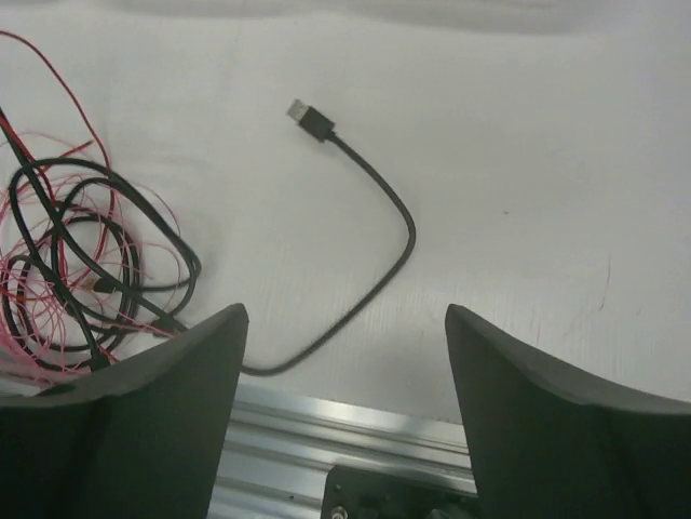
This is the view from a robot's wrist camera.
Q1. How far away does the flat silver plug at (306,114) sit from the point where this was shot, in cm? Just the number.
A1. 39.7

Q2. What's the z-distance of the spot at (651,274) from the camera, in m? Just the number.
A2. 0.341

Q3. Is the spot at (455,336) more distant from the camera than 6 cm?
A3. Yes

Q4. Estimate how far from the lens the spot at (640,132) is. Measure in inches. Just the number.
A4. 14.2

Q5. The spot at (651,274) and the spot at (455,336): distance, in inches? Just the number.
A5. 11.7

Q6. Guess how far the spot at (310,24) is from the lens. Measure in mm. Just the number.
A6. 423

